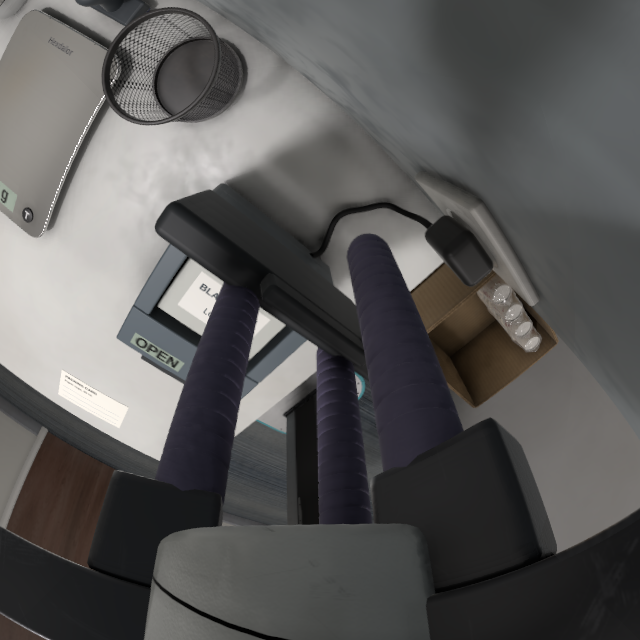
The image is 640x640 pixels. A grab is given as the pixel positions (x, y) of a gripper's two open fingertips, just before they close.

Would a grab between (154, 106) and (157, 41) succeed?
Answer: No

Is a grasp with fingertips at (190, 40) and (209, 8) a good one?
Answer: Yes

